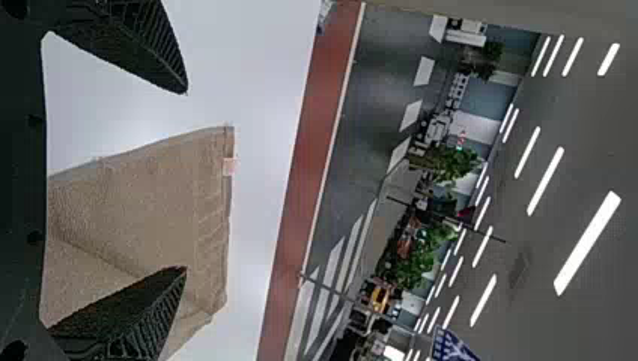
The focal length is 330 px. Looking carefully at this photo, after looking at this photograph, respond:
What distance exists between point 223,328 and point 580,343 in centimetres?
366.6

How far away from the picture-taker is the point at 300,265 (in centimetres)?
368.1

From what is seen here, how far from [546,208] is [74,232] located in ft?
19.978

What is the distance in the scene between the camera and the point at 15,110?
0.101 meters

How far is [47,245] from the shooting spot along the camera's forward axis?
0.860 feet

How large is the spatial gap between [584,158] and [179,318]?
5.473 m

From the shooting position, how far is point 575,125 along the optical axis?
16.960 ft

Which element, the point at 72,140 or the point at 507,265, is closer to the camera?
the point at 72,140

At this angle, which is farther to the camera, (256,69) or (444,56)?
(444,56)

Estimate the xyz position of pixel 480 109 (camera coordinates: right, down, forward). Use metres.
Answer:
(6.578, -2.859, 13.198)

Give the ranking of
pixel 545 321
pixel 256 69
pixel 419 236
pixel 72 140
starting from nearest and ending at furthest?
1. pixel 72 140
2. pixel 256 69
3. pixel 545 321
4. pixel 419 236

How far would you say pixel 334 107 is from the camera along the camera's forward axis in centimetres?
300.6

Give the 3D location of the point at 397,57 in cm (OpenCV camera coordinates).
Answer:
(108.4, -167.0, 446.8)

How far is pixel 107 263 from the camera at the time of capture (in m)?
0.322

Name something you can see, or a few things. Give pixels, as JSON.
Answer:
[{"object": "blue-and-white patterned banner", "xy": [452, 348]}]

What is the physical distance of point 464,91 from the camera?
13.341 meters

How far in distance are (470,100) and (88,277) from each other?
14.900 meters

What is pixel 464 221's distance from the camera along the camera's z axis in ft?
20.783
